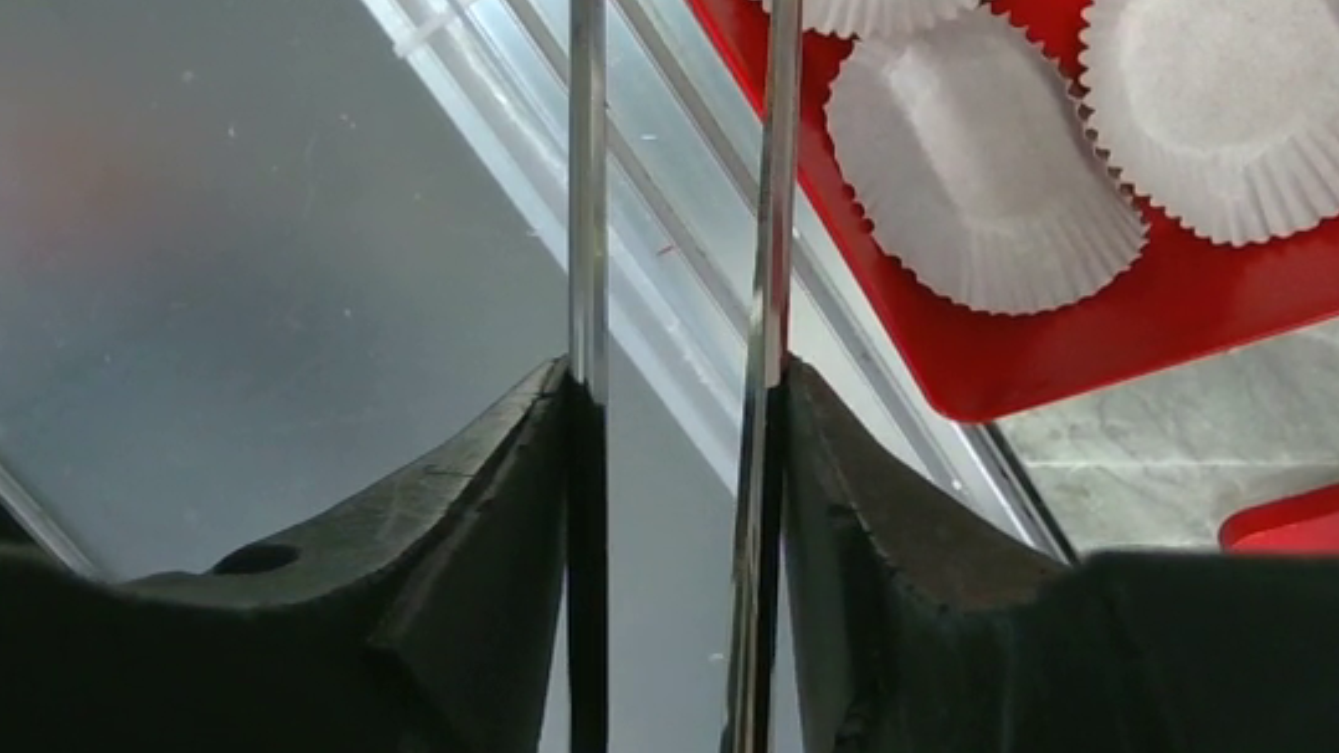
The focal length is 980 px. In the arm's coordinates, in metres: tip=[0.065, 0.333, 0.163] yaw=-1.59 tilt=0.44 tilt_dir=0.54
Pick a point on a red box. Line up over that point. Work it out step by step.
Red box: pixel (1193, 301)
Where the gripper would land: (813, 101)
Gap right in the image ≈ 0.099 m
Gap up in the image ≈ -0.037 m
Image right, in the arm's axes = (cos(yaw), sin(yaw)) = (cos(-1.59), sin(-1.59)) = (-0.019, -1.000)
Image up, in the arm's axes = (-sin(yaw), cos(yaw)) = (1.000, -0.019)
Move = gap right × image right + gap up × image up = 0.099 × (-0.019, -1.000) + (-0.037) × (1.000, -0.019) = (-0.039, -0.098) m
New position = tip + move = (0.065, 0.333) + (-0.039, -0.098) = (0.026, 0.235) m
Length of the move = √((-0.039)² + (-0.098)²) = 0.105 m
Lined up before the move (within 0.02 m)? 0.105 ≥ 0.02, so no
